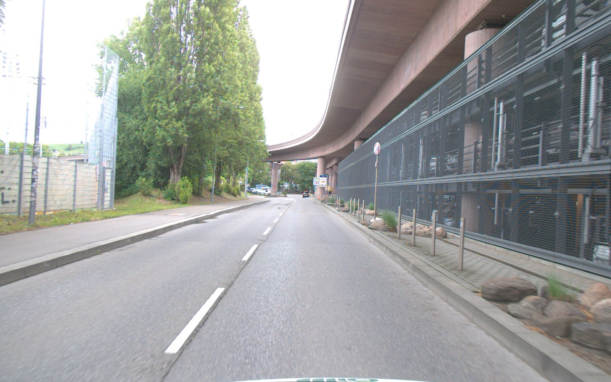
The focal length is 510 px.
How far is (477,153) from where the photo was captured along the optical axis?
16.9m

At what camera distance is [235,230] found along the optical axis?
18.0 metres

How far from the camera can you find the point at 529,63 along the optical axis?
1284 cm

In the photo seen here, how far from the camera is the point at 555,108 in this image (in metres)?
11.5

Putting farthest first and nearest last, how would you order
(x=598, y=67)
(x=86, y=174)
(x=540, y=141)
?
(x=86, y=174)
(x=540, y=141)
(x=598, y=67)

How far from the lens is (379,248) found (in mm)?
13471

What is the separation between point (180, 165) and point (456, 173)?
25.9 m

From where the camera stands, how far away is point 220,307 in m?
6.59

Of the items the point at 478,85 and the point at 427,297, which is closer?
the point at 427,297

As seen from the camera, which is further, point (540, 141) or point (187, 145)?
point (187, 145)

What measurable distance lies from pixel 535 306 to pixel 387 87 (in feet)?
120

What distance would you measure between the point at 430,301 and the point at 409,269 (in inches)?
112

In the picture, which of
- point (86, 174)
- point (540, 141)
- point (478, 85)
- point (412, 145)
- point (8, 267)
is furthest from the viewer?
point (412, 145)

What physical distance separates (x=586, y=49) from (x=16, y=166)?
17.6 metres

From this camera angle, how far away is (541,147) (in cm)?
1203

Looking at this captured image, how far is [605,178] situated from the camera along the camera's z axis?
31.0 feet

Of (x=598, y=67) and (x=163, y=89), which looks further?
(x=163, y=89)

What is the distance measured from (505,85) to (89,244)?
11676mm

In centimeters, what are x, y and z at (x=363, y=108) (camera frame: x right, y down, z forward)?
(611, -866, 5881)

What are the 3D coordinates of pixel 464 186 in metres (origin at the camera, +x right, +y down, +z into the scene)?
(5.35, -0.06, 17.85)

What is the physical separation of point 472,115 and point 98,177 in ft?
57.0

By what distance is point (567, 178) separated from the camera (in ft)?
35.7

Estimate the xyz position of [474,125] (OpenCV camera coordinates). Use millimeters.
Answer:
(6254, -2261, 19564)
